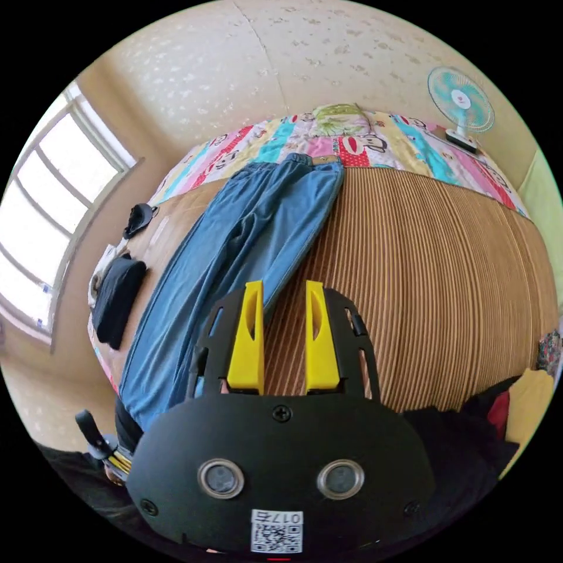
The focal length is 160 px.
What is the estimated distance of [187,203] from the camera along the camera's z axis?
619 millimetres

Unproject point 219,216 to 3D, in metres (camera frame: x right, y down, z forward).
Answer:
(-0.191, -0.219, 0.461)

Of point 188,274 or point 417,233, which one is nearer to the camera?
point 417,233

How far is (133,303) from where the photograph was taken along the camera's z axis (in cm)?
48.0

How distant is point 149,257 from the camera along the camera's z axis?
0.55 metres

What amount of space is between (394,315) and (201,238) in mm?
526

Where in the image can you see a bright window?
(53, 216)

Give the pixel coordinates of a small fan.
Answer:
(460, 99)

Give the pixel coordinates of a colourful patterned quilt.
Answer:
(381, 141)

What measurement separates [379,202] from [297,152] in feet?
1.49

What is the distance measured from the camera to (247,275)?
34.8 centimetres

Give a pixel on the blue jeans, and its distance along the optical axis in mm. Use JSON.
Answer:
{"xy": [246, 252], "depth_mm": 371}

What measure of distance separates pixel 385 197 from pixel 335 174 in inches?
6.27

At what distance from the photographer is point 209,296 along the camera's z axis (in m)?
0.35

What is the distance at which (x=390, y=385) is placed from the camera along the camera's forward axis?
0.20m

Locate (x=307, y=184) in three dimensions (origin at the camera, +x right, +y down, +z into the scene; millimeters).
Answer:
(73, -289, 409)

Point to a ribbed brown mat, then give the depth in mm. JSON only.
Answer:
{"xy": [423, 281], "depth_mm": 242}

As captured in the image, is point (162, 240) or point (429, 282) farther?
point (162, 240)

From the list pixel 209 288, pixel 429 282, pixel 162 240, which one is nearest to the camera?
pixel 429 282

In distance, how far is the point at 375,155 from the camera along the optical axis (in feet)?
1.42

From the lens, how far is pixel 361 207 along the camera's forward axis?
1.130ft

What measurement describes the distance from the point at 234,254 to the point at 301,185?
0.887 feet
